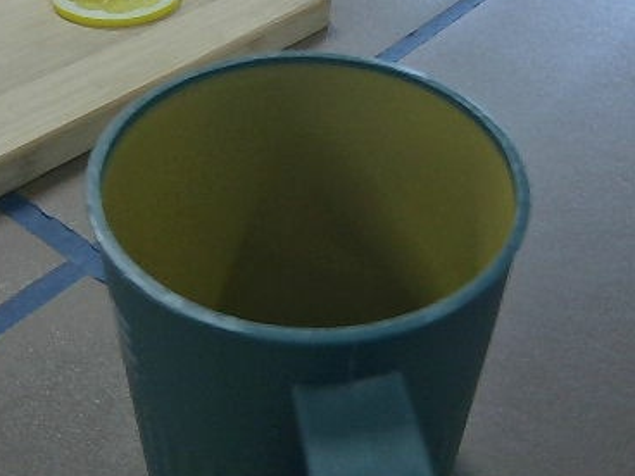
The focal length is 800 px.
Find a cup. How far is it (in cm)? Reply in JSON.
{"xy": [311, 216], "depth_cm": 20.4}
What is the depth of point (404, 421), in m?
0.119
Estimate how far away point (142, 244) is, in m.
0.177
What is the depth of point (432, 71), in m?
0.368
